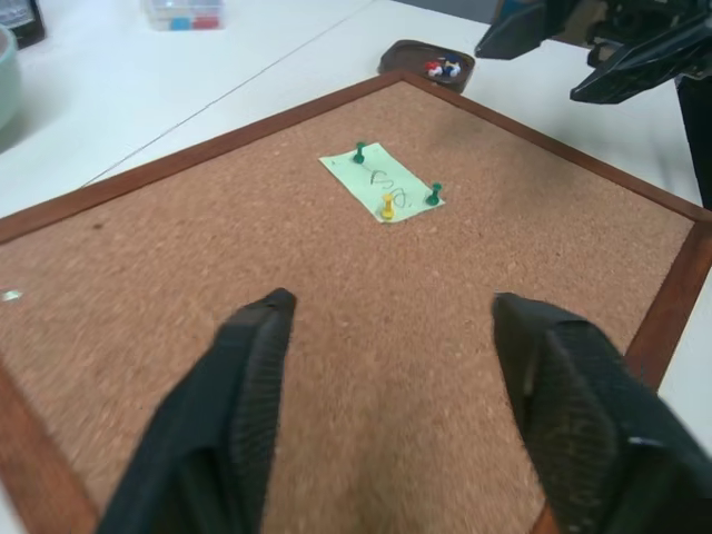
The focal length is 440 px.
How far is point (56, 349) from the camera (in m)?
0.187
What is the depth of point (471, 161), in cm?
32.6
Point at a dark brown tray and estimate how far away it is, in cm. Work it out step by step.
Pixel: (408, 55)
Edges: (385, 53), (470, 75)
Size in pixels = sqrt((470 - 385)^2 + (75 - 53)^2) = 88 px
True size: about 9.3 cm
Distance = focal length * true size / size in pixels = 440 * 9.3 / 88 = 46.5 cm
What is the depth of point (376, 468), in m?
0.166
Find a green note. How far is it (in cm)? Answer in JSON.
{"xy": [376, 177], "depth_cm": 29.7}
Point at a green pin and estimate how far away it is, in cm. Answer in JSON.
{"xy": [434, 199], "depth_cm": 28.0}
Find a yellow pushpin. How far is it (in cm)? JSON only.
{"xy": [386, 211], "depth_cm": 26.5}
